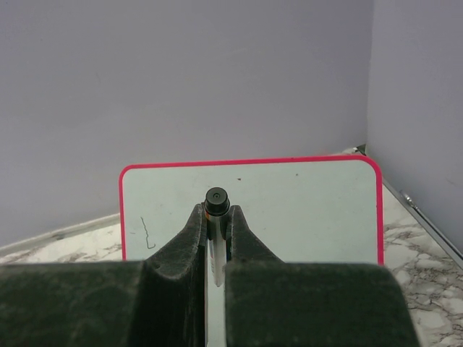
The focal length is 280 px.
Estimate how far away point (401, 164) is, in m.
0.58
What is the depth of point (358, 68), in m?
0.59
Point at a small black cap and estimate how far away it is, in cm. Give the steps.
Position in the image: (215, 204)
Endpoints: (217, 187), (217, 215)
Size in the image = 215 − 187 = 28 px
Physical size ≈ 1.2 cm
Depth = focal length × physical size / size in the image = 280 × 1.2 / 28 = 12.0 cm
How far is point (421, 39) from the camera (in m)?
0.43
